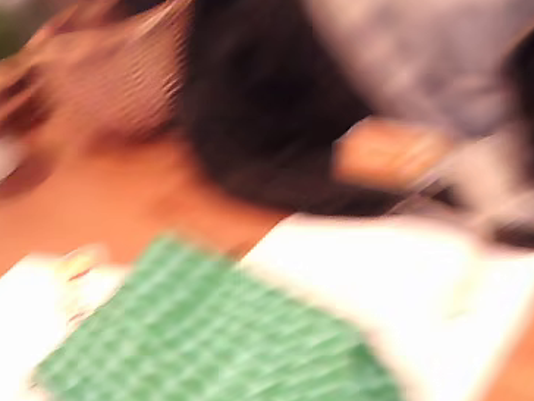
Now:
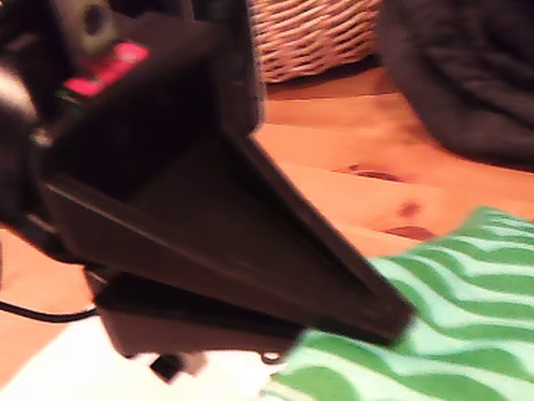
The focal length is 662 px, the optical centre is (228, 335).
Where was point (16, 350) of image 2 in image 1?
out of view
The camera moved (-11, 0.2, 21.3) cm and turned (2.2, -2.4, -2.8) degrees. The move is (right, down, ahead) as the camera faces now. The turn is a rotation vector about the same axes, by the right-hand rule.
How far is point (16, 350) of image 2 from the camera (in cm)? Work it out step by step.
Match in image 1: out of view, so can't triangulate
Depth: about 37.2 cm
